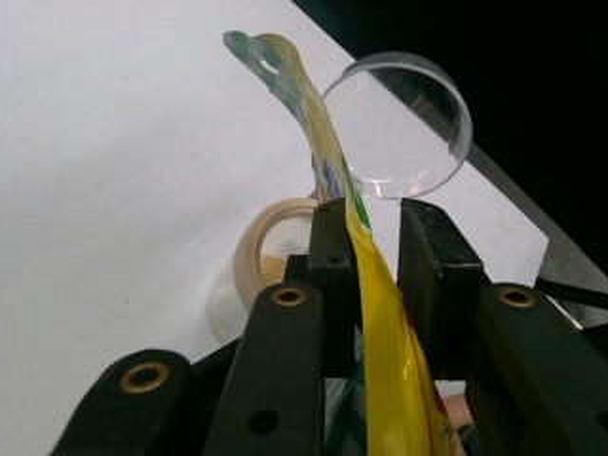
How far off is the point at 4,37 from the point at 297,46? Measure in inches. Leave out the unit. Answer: 9.6
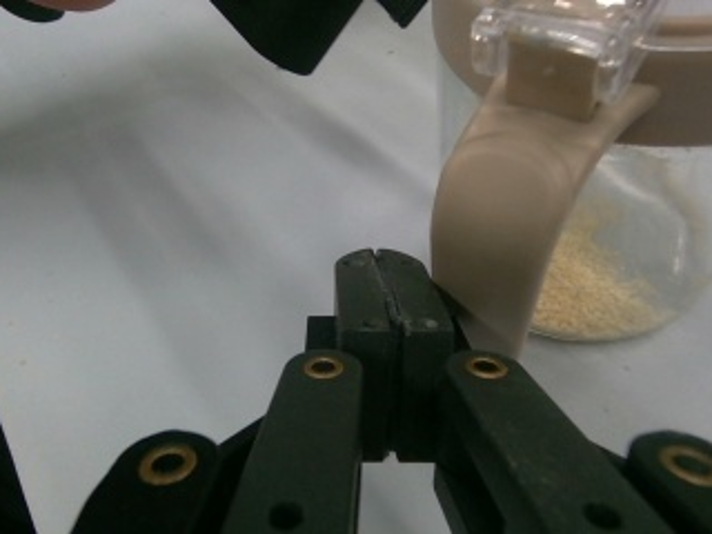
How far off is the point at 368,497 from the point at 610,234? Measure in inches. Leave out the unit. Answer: 4.3
